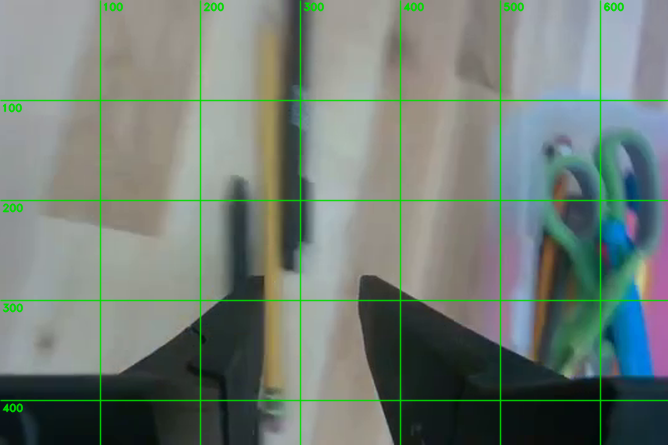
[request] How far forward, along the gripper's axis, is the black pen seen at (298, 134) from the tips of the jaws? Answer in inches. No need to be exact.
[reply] It's 4 inches.
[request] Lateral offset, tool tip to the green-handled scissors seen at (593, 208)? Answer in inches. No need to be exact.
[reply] Approximately 6 inches right.
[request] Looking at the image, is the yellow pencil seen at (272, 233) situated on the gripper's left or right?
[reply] Confirmed: left.
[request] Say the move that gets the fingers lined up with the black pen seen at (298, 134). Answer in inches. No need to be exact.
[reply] The offset is 0 inches left and 1 inch up.
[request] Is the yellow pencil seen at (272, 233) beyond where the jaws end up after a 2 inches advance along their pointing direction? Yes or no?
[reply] yes
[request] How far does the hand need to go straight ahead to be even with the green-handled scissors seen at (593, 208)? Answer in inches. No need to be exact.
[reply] 4 inches ahead.
